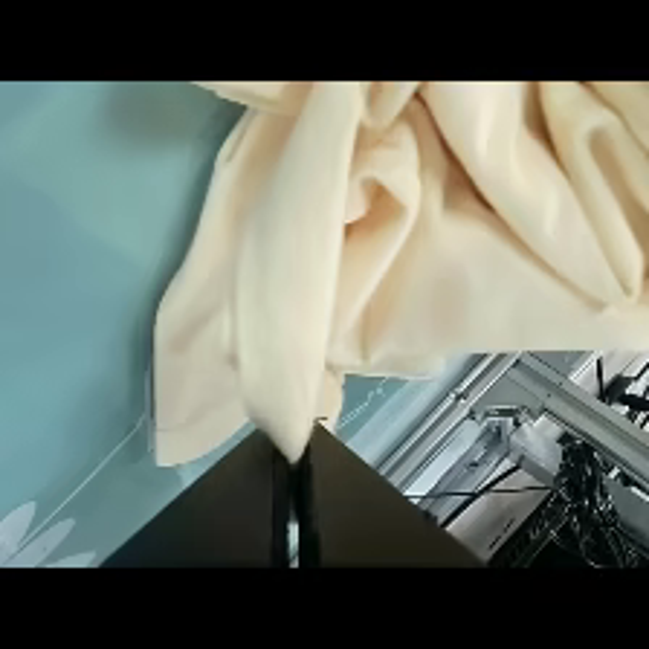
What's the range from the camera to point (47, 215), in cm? It's 16.1 cm away.
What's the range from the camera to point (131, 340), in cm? It's 20.3 cm away.
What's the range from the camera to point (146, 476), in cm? It's 24.7 cm away.
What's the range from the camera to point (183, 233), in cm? It's 19.3 cm away.
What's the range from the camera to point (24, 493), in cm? It's 20.9 cm away.
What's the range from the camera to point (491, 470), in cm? It's 53.5 cm away.
